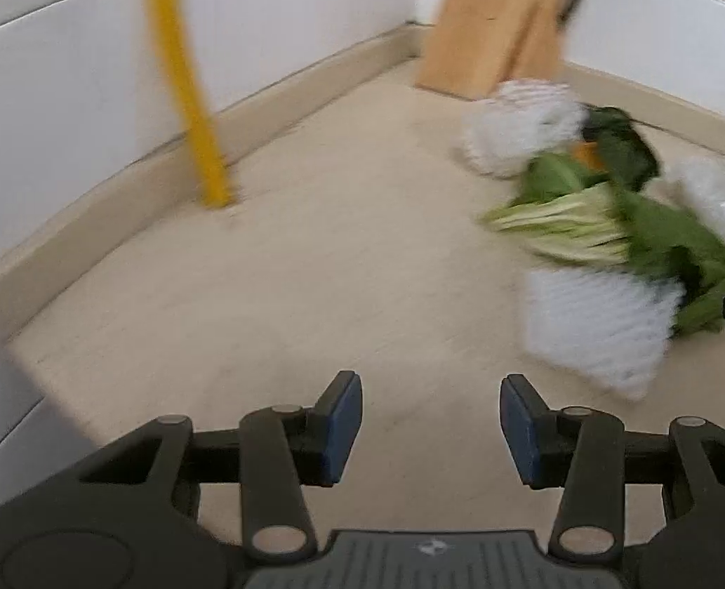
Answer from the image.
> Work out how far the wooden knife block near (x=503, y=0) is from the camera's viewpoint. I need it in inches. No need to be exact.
approx. 16 inches
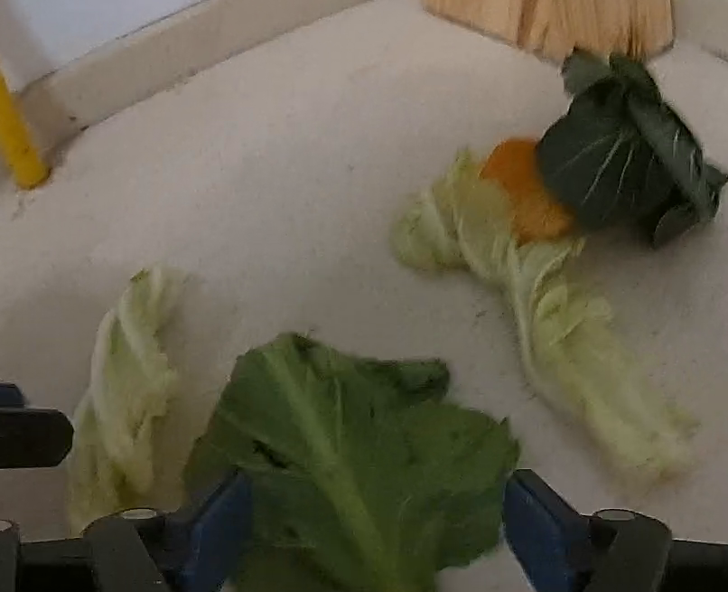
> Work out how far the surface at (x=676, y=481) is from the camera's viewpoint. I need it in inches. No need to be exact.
approx. 7 inches
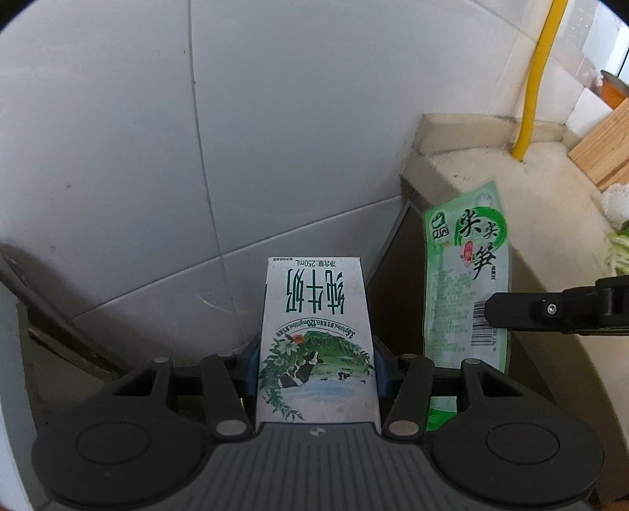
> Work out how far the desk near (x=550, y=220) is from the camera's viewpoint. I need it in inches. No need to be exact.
approx. 10 inches
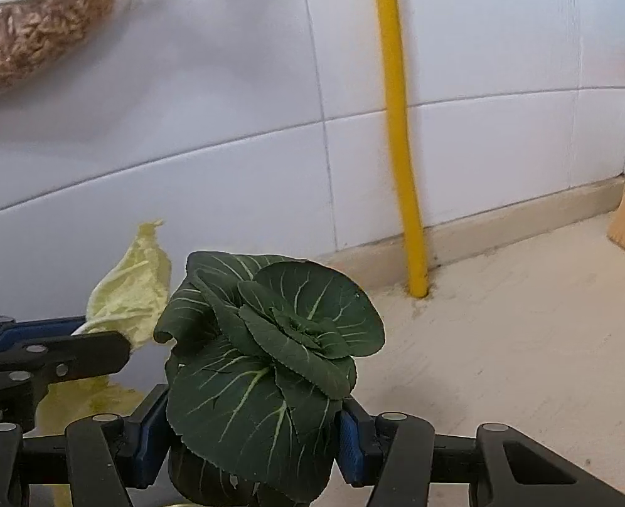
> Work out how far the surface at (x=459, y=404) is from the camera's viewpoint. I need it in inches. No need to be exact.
approx. 13 inches
